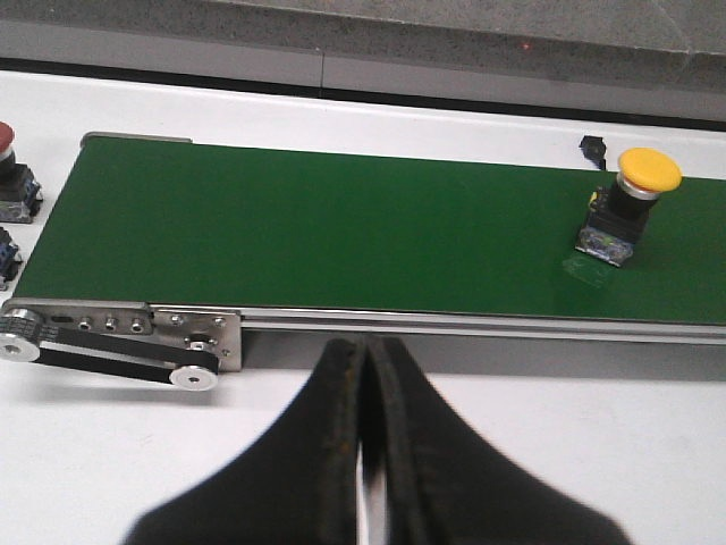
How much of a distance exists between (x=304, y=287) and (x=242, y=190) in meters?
0.097

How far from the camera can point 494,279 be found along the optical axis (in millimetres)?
365

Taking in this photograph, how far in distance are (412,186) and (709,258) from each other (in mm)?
218

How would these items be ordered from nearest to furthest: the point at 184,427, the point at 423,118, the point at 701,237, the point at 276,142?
the point at 184,427 < the point at 701,237 < the point at 276,142 < the point at 423,118

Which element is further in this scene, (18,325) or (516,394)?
(516,394)

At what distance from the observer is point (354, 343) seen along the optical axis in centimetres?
10.8

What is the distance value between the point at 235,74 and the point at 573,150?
1.194 feet

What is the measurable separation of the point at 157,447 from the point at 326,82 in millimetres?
401

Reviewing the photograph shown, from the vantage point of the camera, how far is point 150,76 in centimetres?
58.3

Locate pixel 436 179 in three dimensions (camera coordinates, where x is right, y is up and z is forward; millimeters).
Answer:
(55, 52, 426)

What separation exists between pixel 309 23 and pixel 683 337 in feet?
1.353

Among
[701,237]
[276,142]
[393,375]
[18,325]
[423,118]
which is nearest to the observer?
[393,375]

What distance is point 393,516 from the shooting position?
7.0 centimetres

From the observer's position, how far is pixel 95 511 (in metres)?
0.307

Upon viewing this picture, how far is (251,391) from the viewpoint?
366mm

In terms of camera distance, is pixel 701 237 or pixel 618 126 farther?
pixel 618 126

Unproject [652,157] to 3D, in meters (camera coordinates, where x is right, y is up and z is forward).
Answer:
(0.186, 0.058, 0.361)

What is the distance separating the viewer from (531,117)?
0.624 m

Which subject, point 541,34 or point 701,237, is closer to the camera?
point 701,237

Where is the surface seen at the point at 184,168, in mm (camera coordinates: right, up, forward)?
(-129, 56, 400)

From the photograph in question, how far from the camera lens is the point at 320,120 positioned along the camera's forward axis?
57.4cm

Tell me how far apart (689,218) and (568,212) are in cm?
9.6

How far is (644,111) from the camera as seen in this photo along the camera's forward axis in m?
0.629
